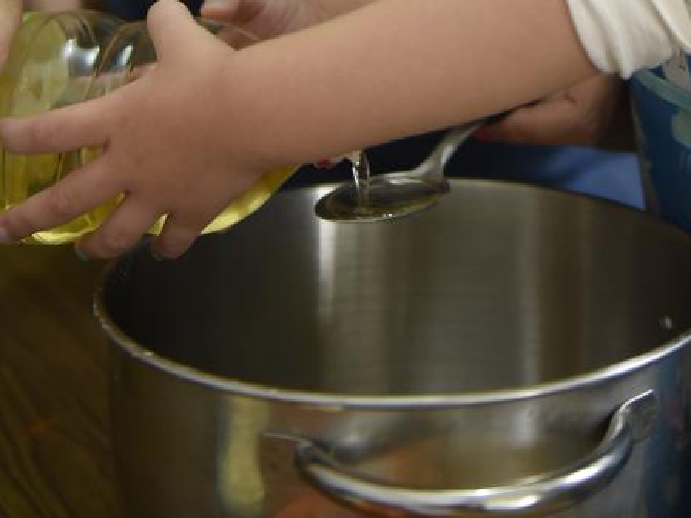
Input: Guess how far the bowl handle at pixel 485,498 is from the lens. Report lengths in centimetres. No need to be exact. Say it as you would aloud.
Output: sixty-five centimetres
Input: closer one? the surface at 56,386 / the surface at 181,82
Output: the surface at 181,82
Input: What distance is there between the surface at 56,386 and the metal spoon at pixel 397,187? Report lengths in centimetres. No need to be exact. Say it as you would aloud.
Output: twenty-six centimetres
Input: Estimate depth: the metal spoon. Report lengths in centimetres. No need to be exact. Say it as you would aloud.
Output: eighty-one centimetres
